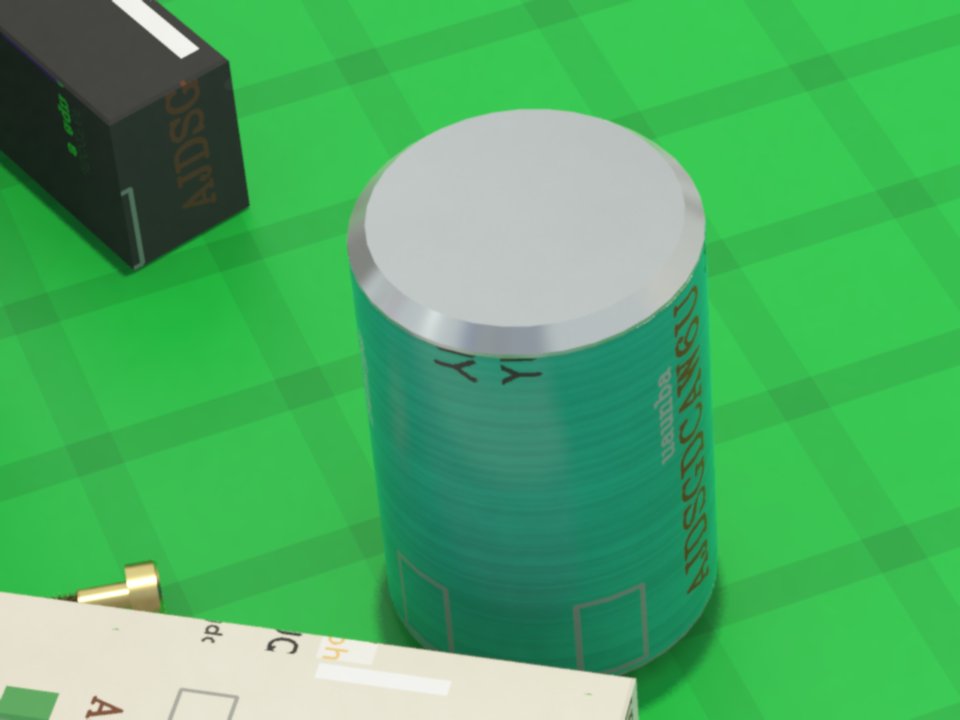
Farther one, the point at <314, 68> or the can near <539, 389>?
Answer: The point at <314, 68>
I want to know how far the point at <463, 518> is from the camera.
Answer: Around 0.848 m
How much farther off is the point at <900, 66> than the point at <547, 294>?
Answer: Around 0.210 m
